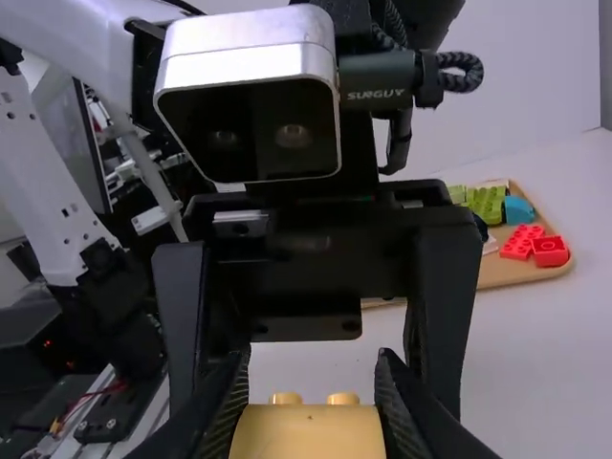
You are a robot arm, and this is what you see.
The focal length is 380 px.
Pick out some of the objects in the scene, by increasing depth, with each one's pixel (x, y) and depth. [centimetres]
1. red toy block: [548, 251]; 42.0 cm
2. red toy block: [519, 245]; 46.5 cm
3. teal toy block: [518, 210]; 50.9 cm

